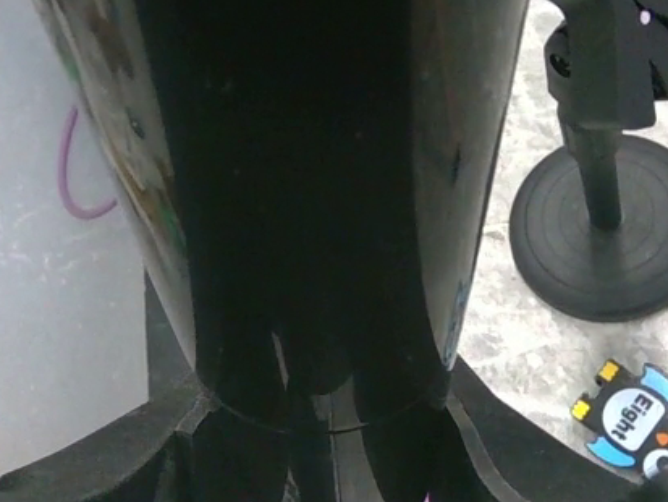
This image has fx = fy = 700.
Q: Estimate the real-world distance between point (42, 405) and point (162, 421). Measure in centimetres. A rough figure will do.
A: 47 centimetres
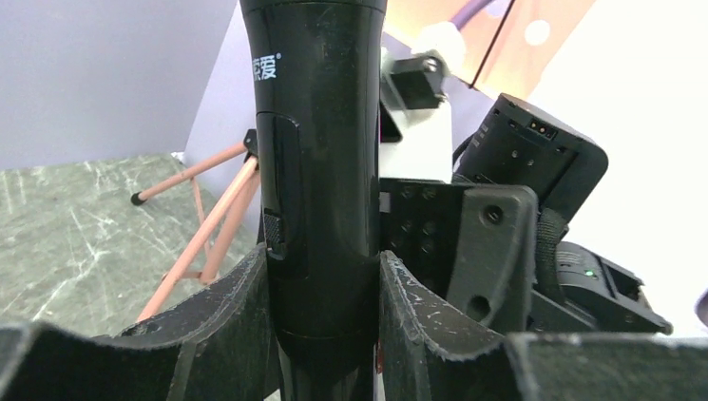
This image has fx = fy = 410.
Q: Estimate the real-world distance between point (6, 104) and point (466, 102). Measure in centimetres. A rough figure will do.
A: 59 centimetres
